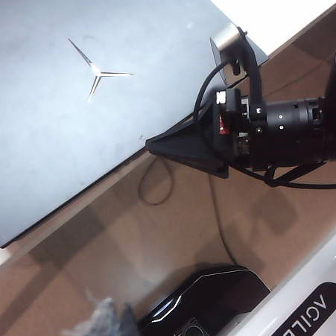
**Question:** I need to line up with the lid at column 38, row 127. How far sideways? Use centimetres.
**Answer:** The TCP must translate sideways to align with the lid at column 38, row 127, by 10.7 cm left.

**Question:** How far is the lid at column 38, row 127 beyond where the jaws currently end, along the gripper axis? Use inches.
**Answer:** The approach depth from the fingertips to the lid at column 38, row 127 is about 10.4 in.

